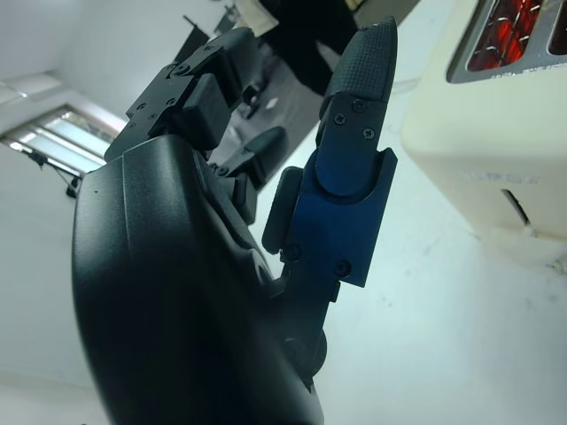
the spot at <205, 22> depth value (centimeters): 324
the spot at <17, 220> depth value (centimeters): 202
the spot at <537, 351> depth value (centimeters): 19
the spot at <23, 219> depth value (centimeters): 205
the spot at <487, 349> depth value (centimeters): 21
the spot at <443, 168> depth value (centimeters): 16
